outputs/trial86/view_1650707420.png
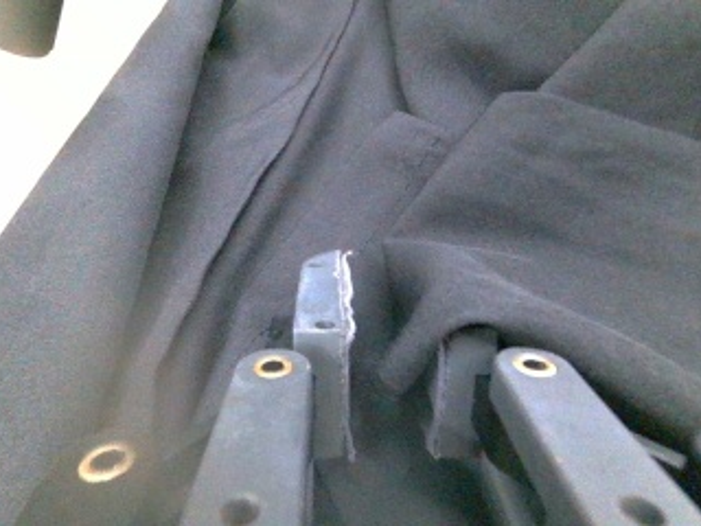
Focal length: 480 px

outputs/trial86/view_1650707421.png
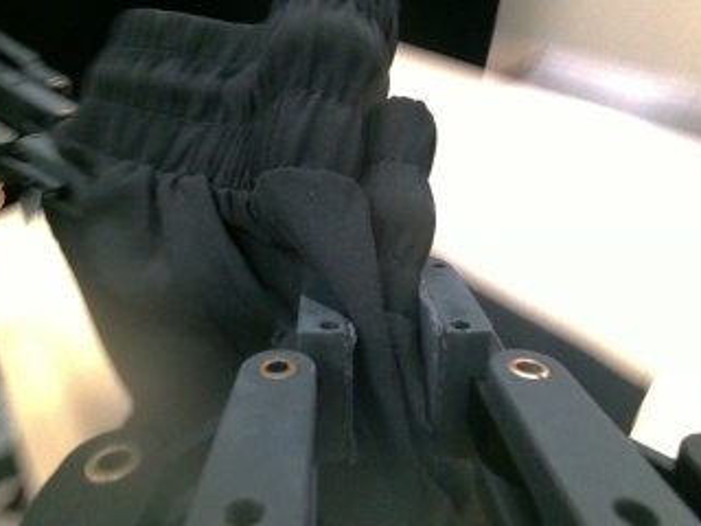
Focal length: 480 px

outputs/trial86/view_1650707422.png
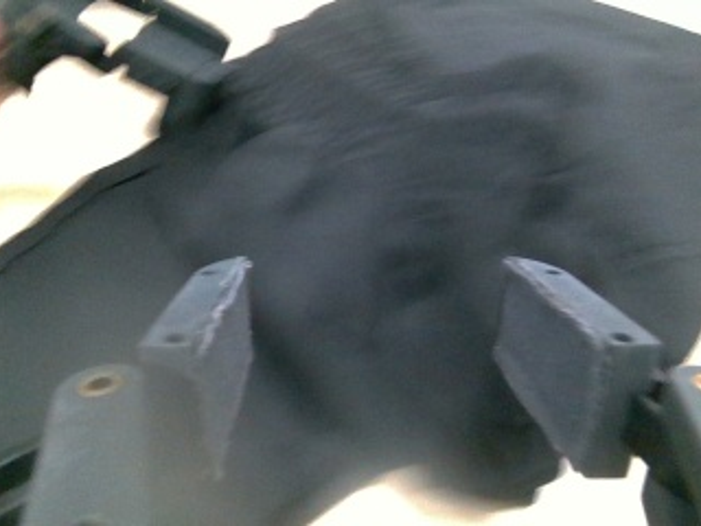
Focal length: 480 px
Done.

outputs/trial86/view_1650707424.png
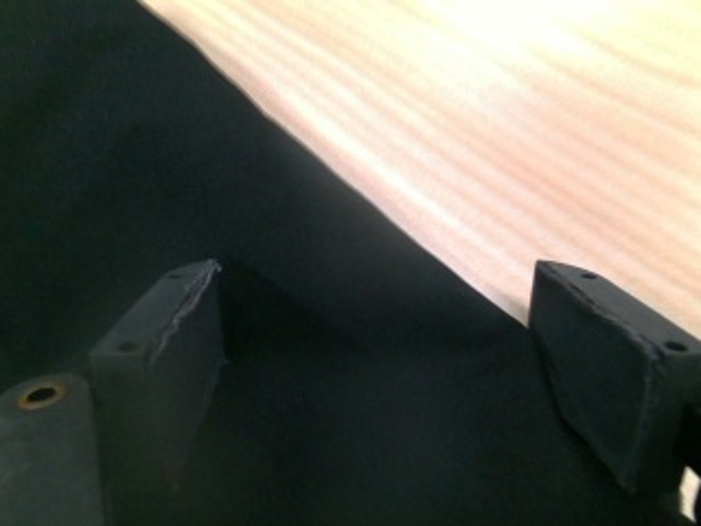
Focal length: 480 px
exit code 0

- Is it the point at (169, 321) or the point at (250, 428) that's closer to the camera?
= point at (169, 321)
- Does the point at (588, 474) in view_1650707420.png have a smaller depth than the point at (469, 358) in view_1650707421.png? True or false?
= True.
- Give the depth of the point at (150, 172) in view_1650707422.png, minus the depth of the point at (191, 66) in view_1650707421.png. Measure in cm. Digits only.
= 9.0
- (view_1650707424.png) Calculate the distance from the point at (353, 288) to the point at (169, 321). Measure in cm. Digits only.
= 4.8
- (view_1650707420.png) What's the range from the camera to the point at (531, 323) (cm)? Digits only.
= 9.0
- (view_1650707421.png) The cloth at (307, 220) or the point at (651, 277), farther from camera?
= point at (651, 277)
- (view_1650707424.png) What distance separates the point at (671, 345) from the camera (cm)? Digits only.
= 6.9
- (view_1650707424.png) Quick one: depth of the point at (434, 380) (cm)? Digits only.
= 9.6
